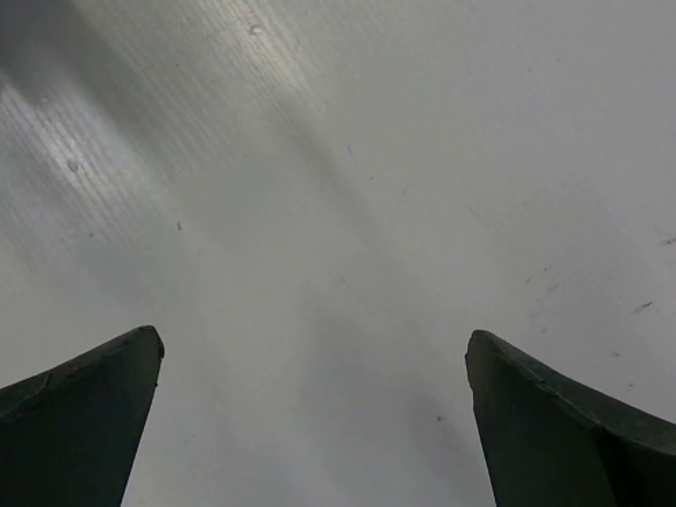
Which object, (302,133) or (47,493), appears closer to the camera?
(47,493)

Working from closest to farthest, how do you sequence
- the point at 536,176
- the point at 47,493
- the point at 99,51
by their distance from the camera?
the point at 47,493 < the point at 99,51 < the point at 536,176

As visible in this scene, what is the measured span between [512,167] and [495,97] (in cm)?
3.5

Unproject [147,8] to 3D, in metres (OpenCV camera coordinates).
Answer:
(-0.088, -0.112, 0.249)

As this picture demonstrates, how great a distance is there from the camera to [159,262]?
10.20 inches

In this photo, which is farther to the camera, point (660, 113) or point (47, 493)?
point (660, 113)

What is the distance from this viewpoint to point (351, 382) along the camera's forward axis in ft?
0.894

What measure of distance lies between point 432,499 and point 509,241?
0.142m

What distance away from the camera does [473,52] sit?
264 mm

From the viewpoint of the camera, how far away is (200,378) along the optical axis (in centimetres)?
26.6

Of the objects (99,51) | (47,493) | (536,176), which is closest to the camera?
(47,493)

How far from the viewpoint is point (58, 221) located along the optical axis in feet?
0.831

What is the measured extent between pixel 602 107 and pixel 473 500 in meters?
0.214

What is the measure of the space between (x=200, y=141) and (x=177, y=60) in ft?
0.125

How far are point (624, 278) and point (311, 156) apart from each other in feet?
0.569

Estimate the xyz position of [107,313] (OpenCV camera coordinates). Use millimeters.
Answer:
(-112, 29, 259)

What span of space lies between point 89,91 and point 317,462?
0.212 m

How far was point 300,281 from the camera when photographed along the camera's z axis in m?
0.266

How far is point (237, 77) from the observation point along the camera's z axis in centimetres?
25.5

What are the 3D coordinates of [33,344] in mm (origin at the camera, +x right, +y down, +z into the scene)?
(-148, 44, 257)

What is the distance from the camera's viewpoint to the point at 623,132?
27.4cm

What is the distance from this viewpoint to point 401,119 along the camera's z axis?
264mm

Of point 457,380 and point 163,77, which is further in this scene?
point 457,380
